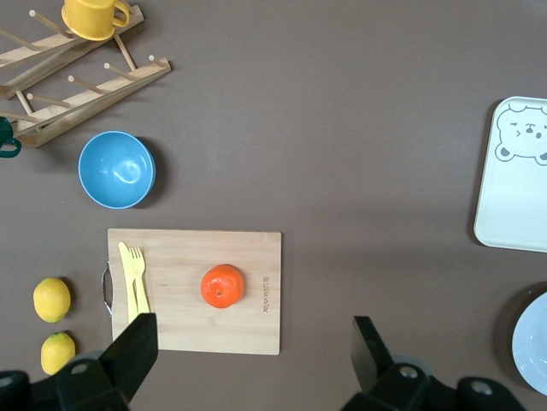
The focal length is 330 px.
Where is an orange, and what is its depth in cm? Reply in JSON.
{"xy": [223, 284], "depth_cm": 57.1}
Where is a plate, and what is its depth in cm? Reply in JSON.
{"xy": [531, 330], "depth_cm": 59.8}
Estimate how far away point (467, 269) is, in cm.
61.5
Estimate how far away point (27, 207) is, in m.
0.644
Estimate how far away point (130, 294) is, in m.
0.633
